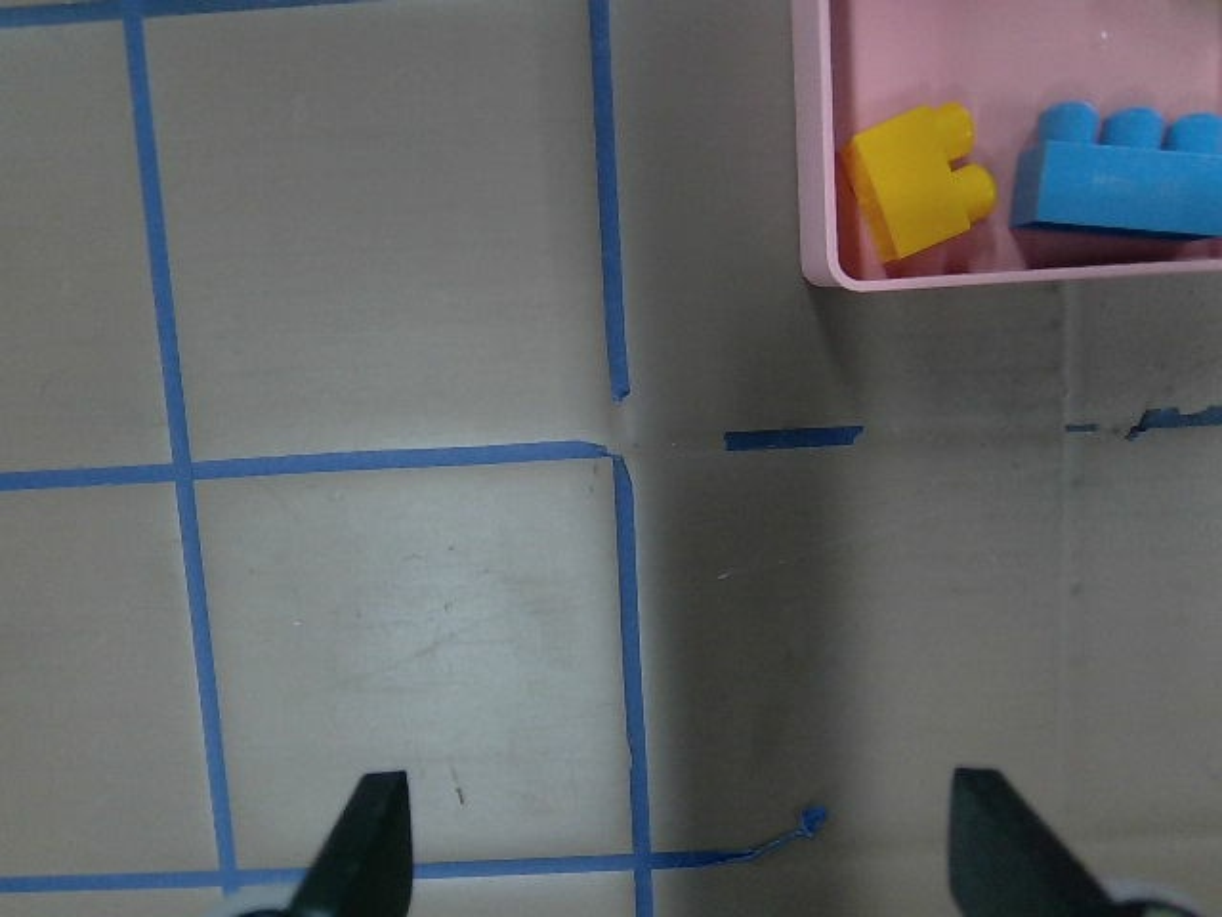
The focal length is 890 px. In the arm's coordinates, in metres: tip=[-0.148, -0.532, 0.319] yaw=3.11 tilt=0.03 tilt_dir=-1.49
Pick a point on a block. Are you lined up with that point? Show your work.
Block: at (1131, 176)
Where the gripper would land: (646, 520)
Error right in the picture ≈ 0.233 m
Error up in the picture ≈ 0.168 m
Picture right, in the arm's axes = (cos(yaw), sin(yaw)) = (cos(3.11), sin(3.11)) = (-1.000, 0.032)
Picture up, in the arm's axes = (-sin(yaw), cos(yaw)) = (-0.032, -1.000)
Move = error right × picture right + error up × picture up = 0.233 × (-1.000, 0.032) + 0.168 × (-0.032, -1.000) = (-0.238, -0.161) m
Goal = tip + move = (-0.148, -0.532) + (-0.238, -0.161) = (-0.386, -0.693) m
Length of the move = √((-0.238)² + (-0.161)²) = 0.287 m
Lined up (within 0.02 m)? 0.287 ≥ 0.02, so no
